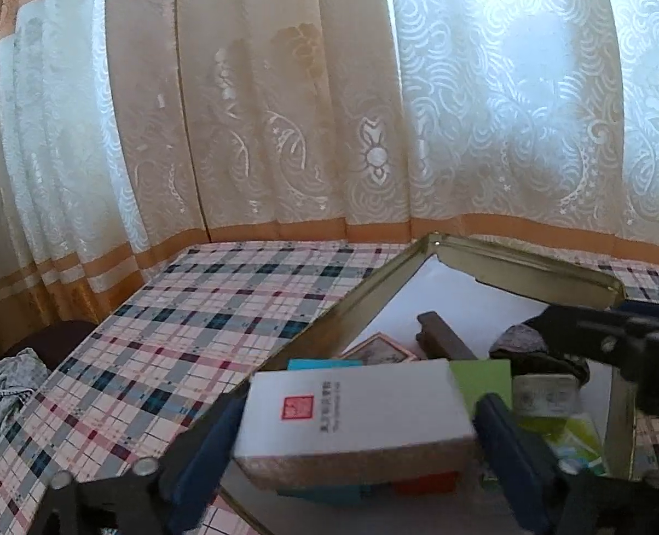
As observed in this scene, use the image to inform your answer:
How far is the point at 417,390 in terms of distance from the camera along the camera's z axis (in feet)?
0.334

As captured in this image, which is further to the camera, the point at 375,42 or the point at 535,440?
the point at 375,42

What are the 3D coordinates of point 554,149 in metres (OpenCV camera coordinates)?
(0.255, -0.147, 0.308)

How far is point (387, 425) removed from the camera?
9.2 centimetres

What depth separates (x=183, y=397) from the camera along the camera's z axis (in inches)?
9.03

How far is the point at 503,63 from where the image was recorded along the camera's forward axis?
0.302m

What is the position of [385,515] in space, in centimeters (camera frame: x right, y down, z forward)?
(2.5, 11.9, 12.8)

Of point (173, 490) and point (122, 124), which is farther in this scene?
point (122, 124)

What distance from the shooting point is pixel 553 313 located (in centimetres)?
11.0

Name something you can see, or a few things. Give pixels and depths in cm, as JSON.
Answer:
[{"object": "plaid tablecloth", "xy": [159, 328], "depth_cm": 32.1}, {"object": "shallow gold-rimmed metal tray", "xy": [356, 315], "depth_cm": 24.4}]

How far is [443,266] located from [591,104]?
0.854ft

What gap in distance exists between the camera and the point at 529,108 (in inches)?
12.16

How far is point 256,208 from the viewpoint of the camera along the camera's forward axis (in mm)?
467

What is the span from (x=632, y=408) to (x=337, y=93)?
1.268ft

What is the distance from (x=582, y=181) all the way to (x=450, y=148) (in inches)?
6.57

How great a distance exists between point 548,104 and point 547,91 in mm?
16

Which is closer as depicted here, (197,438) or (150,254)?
(197,438)

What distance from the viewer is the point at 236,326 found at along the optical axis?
1.007 ft
